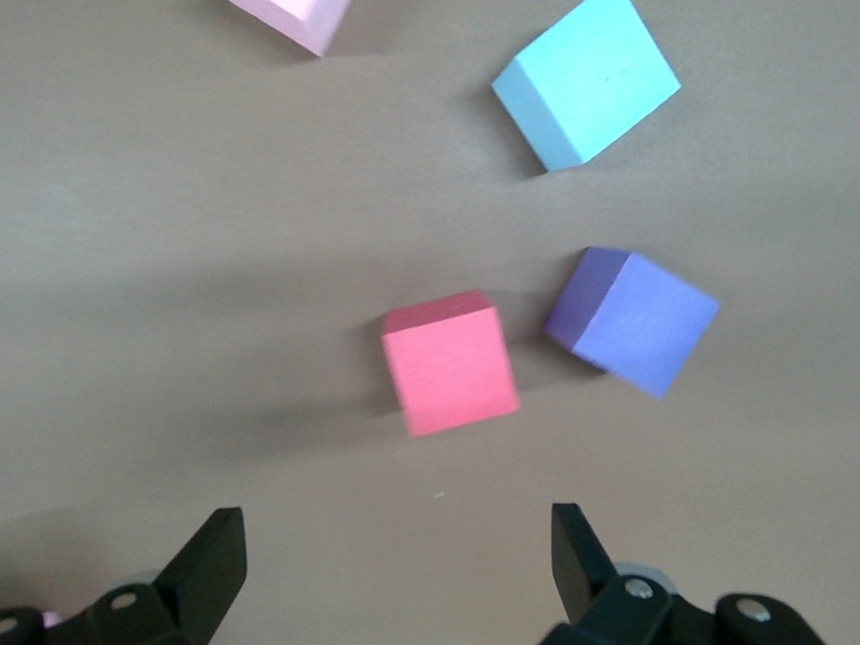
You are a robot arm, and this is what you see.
Input: Horizontal and vertical move so the jaws point at the red block located at (450, 367)?
(1) left 0.8 in, then up 0.9 in (2) left 0.8 in, then down 0.9 in (3) right 0.8 in, then down 0.9 in (4) right 0.8 in, then up 0.9 in
Output: 4
Input: Give the distance from the end effector fingertips to the light blue block located at (587, 81).
(1) 3.7 in (2) 5.6 in (3) 12.5 in (4) 8.3 in
Output: 4
Input: In the wrist camera image, what side-to-side and up-down translation aligns the tool tip with the purple block located at (632, 321)?
(1) left 4.6 in, then down 1.9 in (2) right 4.6 in, then down 1.9 in (3) right 4.6 in, then up 1.9 in (4) left 4.6 in, then up 1.9 in
Output: 3
